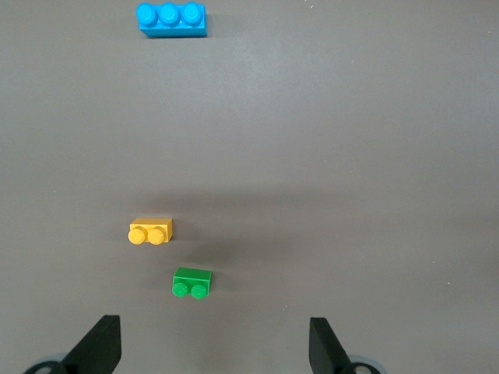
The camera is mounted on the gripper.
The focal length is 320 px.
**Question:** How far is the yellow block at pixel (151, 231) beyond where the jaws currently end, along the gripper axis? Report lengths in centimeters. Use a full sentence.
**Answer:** The approach-axis offset between the TCP and the yellow block at pixel (151, 231) is 34.9 cm.

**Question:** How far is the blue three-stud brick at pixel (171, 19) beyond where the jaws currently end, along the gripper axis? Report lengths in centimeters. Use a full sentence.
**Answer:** The approach-axis offset between the TCP and the blue three-stud brick at pixel (171, 19) is 30.8 cm.

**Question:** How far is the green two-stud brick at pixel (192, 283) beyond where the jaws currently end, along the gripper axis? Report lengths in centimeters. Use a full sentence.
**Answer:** The approach-axis offset between the TCP and the green two-stud brick at pixel (192, 283) is 37.0 cm.

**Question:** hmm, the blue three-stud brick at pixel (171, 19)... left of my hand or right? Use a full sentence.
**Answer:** With the gripper as reference, the blue three-stud brick at pixel (171, 19) sits to the left.

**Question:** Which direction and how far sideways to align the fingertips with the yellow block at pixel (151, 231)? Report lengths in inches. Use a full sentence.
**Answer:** For the fingers to line up with the yellow block at pixel (151, 231), the hand should shift 5.0 in to the left.

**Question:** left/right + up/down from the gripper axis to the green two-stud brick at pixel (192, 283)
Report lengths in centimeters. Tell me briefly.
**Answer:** Move 6.5 cm to the left and 10.8 cm down.

